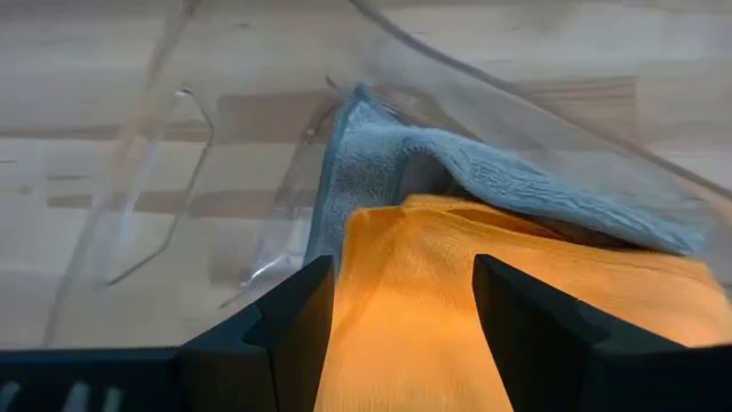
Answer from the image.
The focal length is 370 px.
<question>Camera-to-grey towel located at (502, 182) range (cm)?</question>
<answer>About 16.2 centimeters.</answer>
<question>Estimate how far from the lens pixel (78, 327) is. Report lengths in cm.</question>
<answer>About 24.6 centimeters.</answer>
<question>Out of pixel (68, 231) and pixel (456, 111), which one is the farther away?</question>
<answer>Pixel (68, 231) is more distant.</answer>
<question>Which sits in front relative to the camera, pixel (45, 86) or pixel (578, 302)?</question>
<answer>Pixel (578, 302).</answer>
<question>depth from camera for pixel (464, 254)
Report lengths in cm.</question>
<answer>Its depth is about 16.2 centimeters.</answer>
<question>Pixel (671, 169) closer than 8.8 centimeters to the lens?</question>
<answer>Nope</answer>
